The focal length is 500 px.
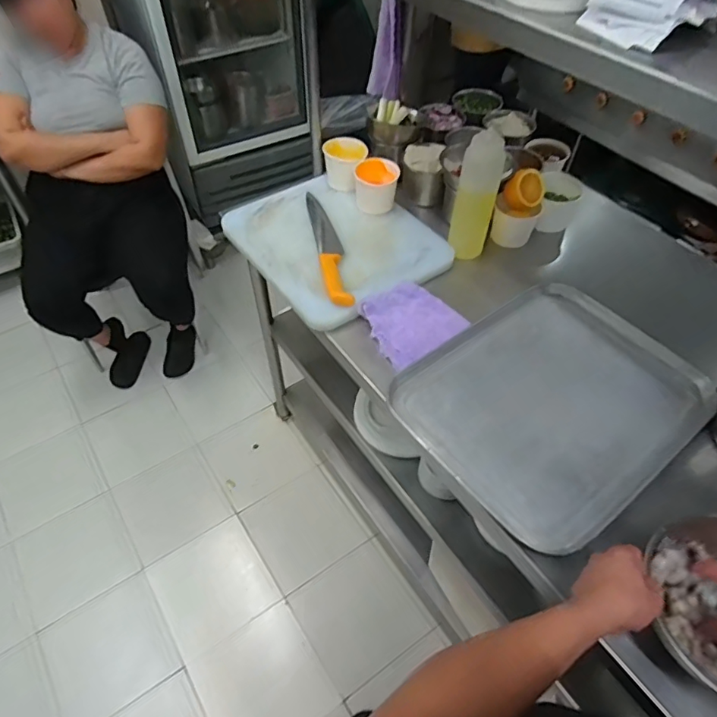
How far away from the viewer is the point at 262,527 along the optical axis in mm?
1511

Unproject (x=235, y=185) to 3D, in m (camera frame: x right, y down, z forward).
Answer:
(-0.472, -0.659, 1.939)

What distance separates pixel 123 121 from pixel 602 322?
1.297 m

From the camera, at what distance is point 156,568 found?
1417mm

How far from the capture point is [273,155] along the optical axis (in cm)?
191.9

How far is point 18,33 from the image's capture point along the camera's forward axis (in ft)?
4.126

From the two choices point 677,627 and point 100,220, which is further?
point 100,220

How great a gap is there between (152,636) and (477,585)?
0.921 m

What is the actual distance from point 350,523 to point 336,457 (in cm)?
22.1

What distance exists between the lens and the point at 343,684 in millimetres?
1273

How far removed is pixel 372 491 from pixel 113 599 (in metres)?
0.782

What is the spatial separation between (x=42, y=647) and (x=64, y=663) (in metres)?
0.076

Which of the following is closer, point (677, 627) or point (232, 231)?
point (677, 627)

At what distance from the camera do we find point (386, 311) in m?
0.881

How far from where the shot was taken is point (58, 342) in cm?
179.7

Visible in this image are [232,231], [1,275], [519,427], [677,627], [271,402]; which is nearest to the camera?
[677,627]

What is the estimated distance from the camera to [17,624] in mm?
1302

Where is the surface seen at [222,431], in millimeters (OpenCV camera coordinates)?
(-463, 250, 1693)

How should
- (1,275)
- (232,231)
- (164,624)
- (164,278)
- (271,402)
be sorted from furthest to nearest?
(1,275) → (271,402) → (164,278) → (164,624) → (232,231)

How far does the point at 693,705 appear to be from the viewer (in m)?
0.539

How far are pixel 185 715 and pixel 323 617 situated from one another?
40.5 cm

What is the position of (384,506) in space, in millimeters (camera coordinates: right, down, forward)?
(71, 417, 1396)

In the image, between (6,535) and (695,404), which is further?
(6,535)
